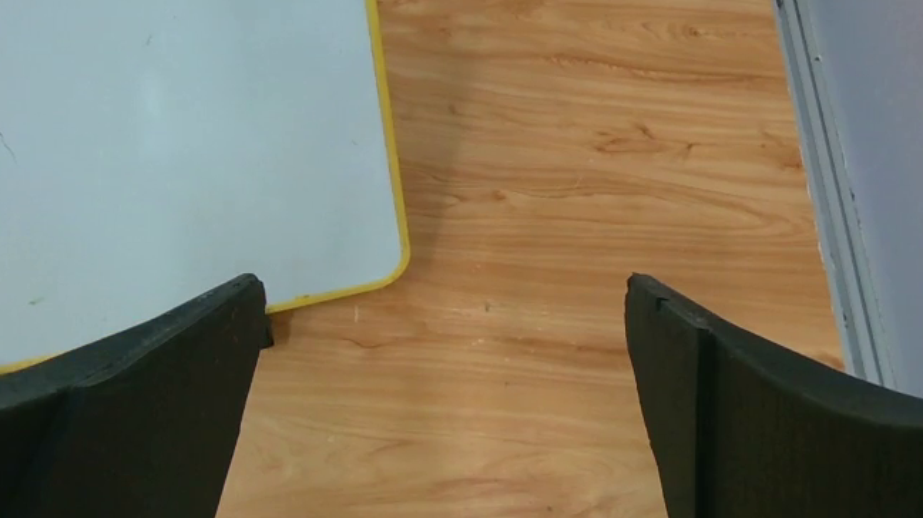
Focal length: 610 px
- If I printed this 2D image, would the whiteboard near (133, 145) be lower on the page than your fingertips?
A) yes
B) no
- B)
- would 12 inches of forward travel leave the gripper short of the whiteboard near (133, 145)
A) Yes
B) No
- B)
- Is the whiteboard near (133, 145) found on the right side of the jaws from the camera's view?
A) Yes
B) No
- B)
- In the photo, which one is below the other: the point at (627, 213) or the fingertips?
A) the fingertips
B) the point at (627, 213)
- A)
